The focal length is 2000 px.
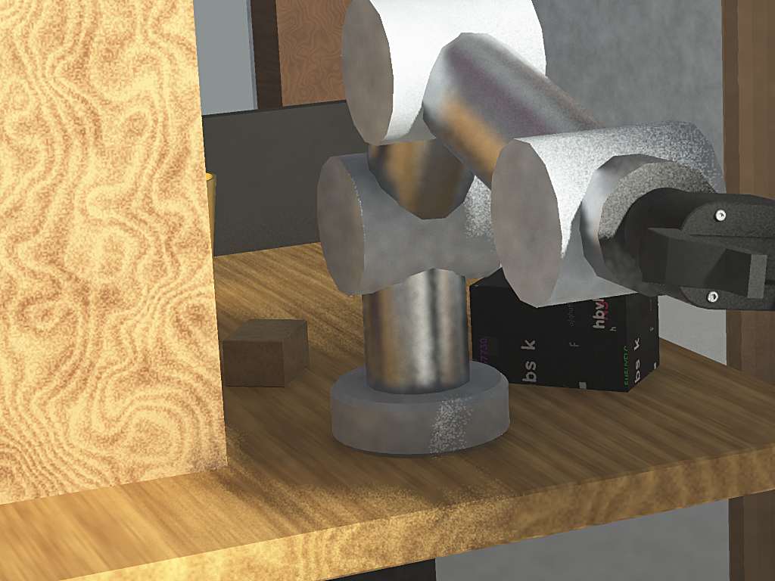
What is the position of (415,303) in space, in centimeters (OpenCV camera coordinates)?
(1.7, 0.8, 123.2)

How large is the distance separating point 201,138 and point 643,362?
1.206ft

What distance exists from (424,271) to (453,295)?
1.07 inches

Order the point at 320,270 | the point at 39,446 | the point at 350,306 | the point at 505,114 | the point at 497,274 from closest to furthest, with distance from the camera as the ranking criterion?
the point at 505,114 → the point at 39,446 → the point at 497,274 → the point at 350,306 → the point at 320,270

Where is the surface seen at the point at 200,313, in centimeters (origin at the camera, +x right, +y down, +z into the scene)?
(-11.3, 1.4, 121.0)

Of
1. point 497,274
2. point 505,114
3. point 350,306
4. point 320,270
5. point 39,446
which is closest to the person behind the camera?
point 505,114

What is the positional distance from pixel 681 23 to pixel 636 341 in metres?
3.852

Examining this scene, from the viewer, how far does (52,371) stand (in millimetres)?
1185

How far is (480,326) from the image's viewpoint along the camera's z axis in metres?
1.382

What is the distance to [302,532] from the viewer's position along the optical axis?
111.7cm

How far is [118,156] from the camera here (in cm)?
117.3

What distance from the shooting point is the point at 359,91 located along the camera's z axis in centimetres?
117.2

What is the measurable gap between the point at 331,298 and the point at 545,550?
4.469ft

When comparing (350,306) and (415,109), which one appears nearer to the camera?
(415,109)

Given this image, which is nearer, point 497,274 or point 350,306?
point 497,274

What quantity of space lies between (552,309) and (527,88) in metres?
0.305

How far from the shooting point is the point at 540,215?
3.296 ft

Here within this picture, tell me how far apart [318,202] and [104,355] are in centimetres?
17.4

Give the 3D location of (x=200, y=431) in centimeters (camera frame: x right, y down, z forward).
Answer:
(-11.5, 8.6, 122.5)

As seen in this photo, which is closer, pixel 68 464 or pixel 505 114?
pixel 505 114

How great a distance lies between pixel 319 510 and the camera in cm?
115.1

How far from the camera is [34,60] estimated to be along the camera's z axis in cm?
114.5

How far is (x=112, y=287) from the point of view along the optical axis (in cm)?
118.8
